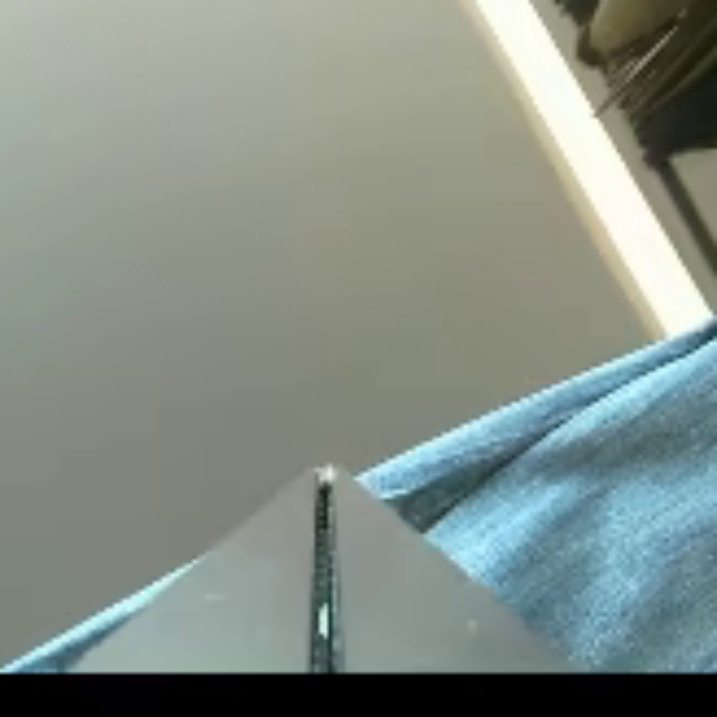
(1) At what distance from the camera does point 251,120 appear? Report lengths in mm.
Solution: 595 mm from the camera.
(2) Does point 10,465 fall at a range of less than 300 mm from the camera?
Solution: no
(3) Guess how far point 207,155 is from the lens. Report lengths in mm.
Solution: 578 mm.
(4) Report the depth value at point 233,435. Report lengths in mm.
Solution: That's 525 mm.
